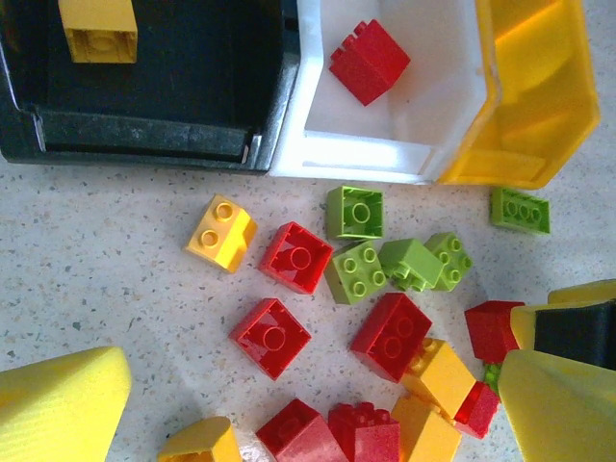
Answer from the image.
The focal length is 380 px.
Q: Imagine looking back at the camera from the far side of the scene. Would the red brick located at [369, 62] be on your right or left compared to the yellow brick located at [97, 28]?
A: left
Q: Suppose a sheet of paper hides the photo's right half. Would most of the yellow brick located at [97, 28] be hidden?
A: no
